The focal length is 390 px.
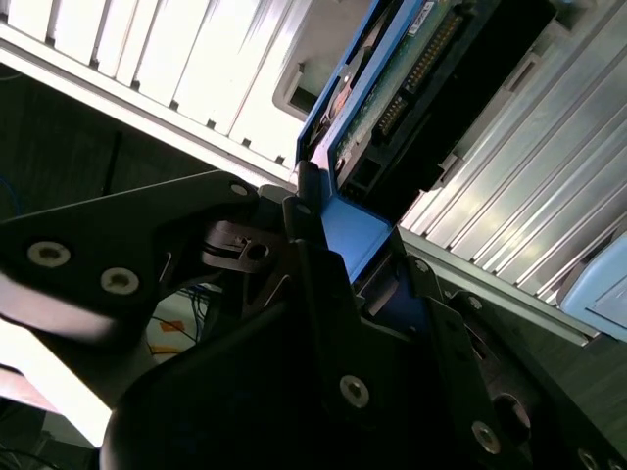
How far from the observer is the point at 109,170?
128.8 cm

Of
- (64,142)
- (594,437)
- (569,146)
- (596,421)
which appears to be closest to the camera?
(594,437)

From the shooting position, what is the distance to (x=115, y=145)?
125.1 centimetres

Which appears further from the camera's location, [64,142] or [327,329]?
[64,142]

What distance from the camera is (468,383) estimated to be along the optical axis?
0.266 feet

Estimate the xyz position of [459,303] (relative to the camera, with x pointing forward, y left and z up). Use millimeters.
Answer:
(122, -46, -22)

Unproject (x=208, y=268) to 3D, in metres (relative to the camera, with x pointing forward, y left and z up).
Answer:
(0.112, 0.030, -0.010)

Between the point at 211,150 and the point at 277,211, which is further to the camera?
the point at 211,150

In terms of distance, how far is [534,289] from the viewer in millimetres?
522

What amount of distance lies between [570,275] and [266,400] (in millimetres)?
541

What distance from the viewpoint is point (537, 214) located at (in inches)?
18.15

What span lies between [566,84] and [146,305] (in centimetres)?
45.3

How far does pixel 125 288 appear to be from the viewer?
7.0 cm

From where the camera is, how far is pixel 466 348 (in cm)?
9.1

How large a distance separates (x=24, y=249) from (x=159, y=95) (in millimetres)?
360

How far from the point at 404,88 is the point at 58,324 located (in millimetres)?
112

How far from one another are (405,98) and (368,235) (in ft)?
0.157

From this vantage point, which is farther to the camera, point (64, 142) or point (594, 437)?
point (64, 142)

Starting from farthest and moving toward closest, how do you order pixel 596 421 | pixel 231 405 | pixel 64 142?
pixel 596 421 > pixel 64 142 > pixel 231 405

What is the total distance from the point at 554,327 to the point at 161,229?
2.055 feet

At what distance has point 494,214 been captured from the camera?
18.15 inches

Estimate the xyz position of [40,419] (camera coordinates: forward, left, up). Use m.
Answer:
(1.856, 1.316, -0.904)

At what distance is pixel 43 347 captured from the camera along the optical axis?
0.067m
